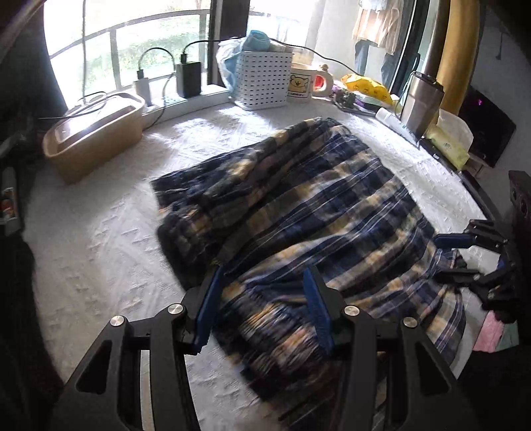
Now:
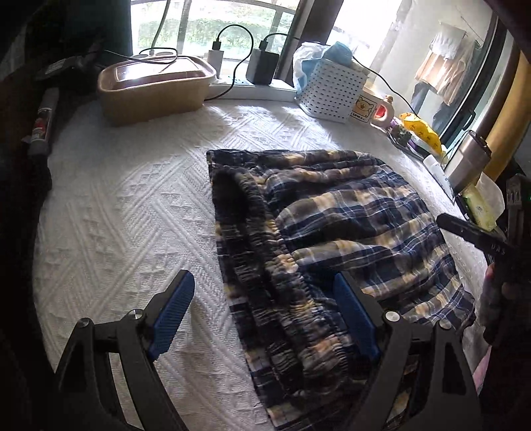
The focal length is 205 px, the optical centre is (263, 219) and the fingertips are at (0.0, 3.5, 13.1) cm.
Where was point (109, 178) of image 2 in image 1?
[76, 234]
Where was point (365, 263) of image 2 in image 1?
[317, 261]
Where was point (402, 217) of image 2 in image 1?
[357, 197]
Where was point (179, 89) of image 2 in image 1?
[115, 129]
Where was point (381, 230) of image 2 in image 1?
[332, 218]
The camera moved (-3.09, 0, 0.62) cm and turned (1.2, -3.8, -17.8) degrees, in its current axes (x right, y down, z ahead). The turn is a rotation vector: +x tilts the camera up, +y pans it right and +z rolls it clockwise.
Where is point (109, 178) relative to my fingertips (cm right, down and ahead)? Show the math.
Match in image 1: (76, 234)
Lens distortion: too large to triangulate
Estimated depth ≈ 14.9 cm
Right of the camera ≈ -14.5 cm
Down from the camera ≈ -3.9 cm
From the fingertips = (right, down, depth) − fingertips = (-14.5, -3.9, 14.9) − (0.0, 3.5, 13.1) = (-14.5, -7.4, 1.8) cm
Between the fingers? no
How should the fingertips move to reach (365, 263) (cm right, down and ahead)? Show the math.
Match in image 1: (317, 261)
Lens distortion: too large to triangulate
Estimated depth ≈ 12.1 cm
Right of the camera ≈ 6.8 cm
Down from the camera ≈ 2.9 cm
From the fingertips = (right, down, depth) − fingertips = (6.8, 2.9, 12.1) − (0.0, 3.5, 13.1) = (6.8, -0.6, -1.0) cm
Between the fingers? no
